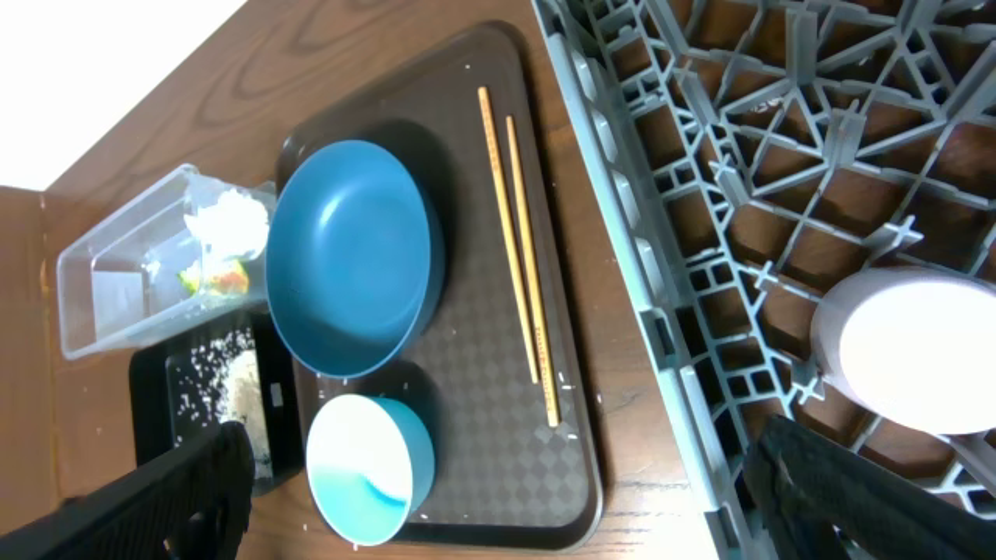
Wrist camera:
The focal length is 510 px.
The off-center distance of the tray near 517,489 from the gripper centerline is 0.017 m right.
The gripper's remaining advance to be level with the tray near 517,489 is 0.210 m.
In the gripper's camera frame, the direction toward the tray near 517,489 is down.
